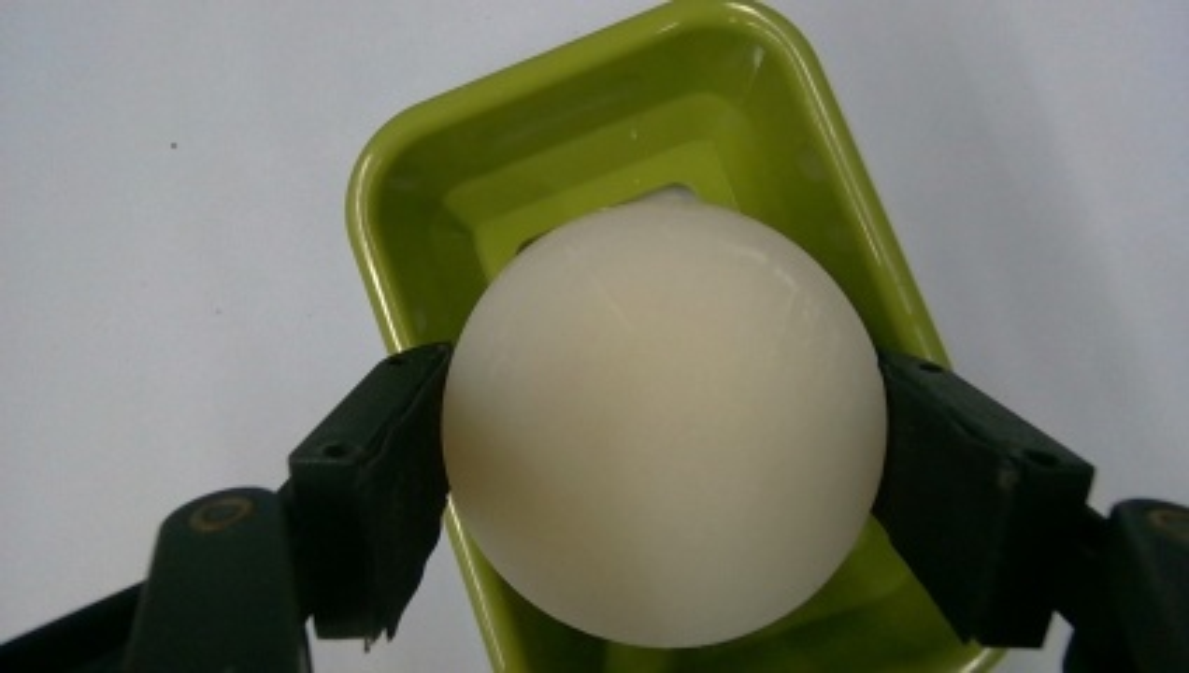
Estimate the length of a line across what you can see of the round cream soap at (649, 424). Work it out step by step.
Physical size: about 5.5 cm
Edge pixels: (444, 424), (884, 424)
Size in pixels = 884 - 444 = 440 px
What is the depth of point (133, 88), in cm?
15.9
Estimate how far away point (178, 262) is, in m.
0.154
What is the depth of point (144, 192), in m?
0.157
